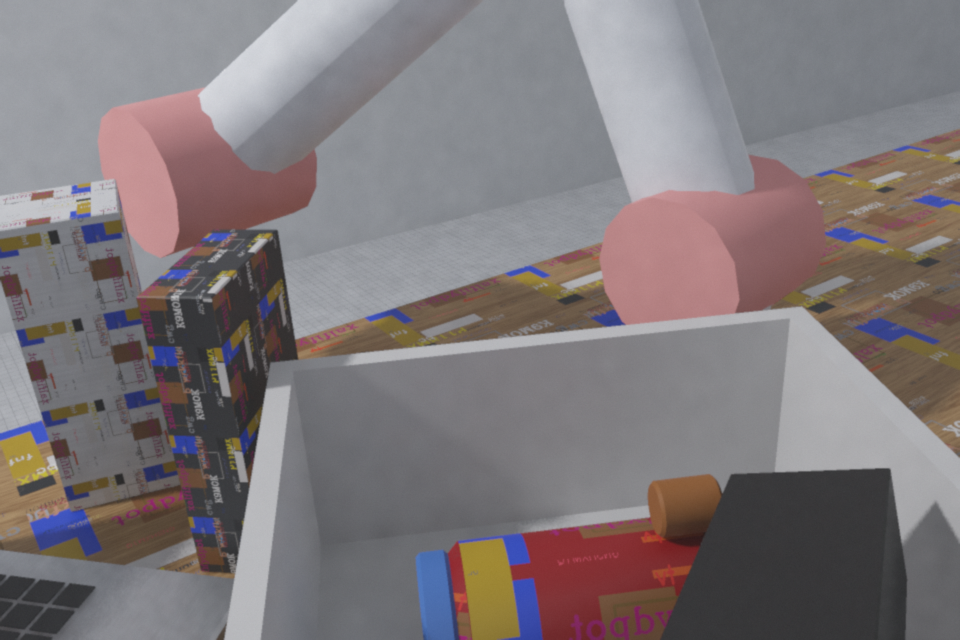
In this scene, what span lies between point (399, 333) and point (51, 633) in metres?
0.38

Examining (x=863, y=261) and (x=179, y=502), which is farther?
(x=863, y=261)

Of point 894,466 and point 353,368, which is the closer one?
point 894,466

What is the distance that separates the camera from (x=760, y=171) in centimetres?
62.2

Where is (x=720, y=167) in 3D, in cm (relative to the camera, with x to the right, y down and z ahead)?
(15.2, -9.6, 58.9)

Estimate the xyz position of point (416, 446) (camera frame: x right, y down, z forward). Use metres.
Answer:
(-0.036, 0.071, 0.526)

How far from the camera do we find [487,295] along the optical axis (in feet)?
2.82

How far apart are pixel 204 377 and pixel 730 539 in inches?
10.65

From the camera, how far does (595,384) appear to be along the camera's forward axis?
523 mm

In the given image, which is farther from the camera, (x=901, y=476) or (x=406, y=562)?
(x=406, y=562)

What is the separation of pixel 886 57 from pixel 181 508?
4.37m

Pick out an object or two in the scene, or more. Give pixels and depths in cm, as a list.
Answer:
- box [218,373]: 47.4 cm

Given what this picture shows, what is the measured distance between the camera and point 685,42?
579 millimetres

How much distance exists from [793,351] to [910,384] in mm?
212

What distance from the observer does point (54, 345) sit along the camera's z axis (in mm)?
550

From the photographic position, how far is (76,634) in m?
0.48

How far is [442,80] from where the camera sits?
310.9 cm

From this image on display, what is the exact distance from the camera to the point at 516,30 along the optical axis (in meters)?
3.19
